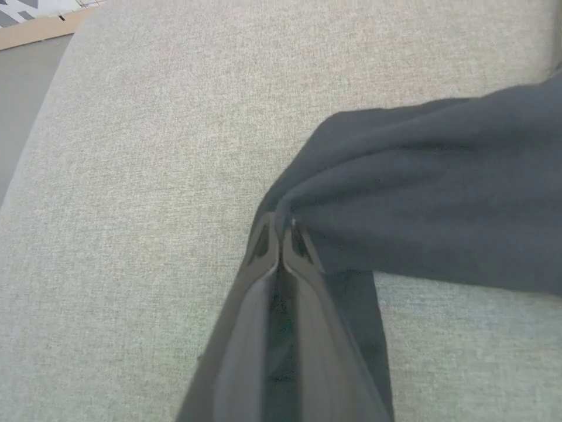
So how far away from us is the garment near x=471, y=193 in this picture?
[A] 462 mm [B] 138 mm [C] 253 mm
[B]
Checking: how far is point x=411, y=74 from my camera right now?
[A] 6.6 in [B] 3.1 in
[A]
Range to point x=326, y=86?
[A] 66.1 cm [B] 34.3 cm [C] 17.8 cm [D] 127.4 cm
[C]
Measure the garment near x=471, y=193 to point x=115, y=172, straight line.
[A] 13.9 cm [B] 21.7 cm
[B]
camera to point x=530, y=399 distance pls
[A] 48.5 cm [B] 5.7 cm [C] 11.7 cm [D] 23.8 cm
[C]
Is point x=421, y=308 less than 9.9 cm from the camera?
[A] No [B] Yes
[A]
